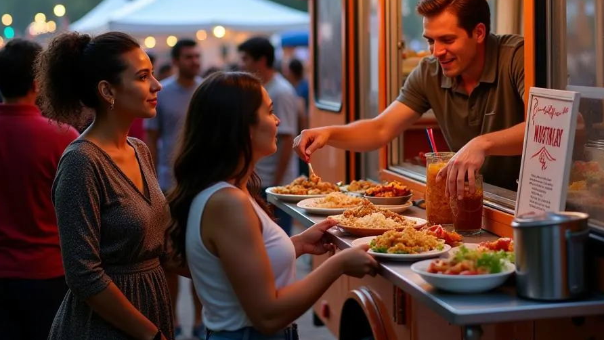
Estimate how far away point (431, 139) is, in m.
4.004
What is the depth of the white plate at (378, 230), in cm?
352.7
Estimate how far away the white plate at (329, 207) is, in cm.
418.0
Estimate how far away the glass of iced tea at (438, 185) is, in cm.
377.0
